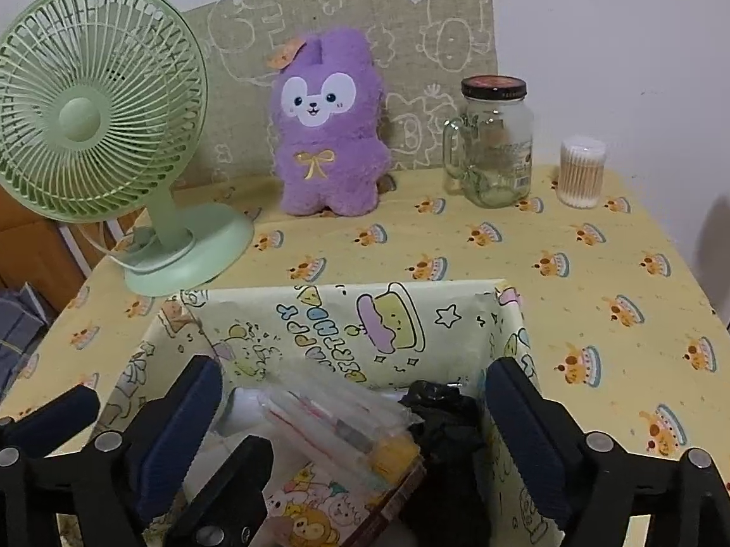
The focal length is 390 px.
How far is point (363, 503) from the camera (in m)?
0.142
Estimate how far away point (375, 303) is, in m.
0.200
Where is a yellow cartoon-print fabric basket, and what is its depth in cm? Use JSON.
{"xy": [385, 336], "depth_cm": 20.9}
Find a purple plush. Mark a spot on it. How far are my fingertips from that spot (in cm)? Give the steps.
Where the fingertips would meet: at (356, 364), depth ≈ 12.9 cm
Purple plush: at (332, 156), depth ≈ 41.9 cm
Ahead = object depth - fingertip depth = 41.9 - 12.9 = 29.0 cm
Right of the fingertips ≈ -2.3 cm
Down from the fingertips ≈ -14.7 cm
Distance = √(ahead² + right² + down²) = √(29.0² + (-2.3)² + (-14.7)²) = 32.6 cm
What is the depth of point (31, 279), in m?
0.751
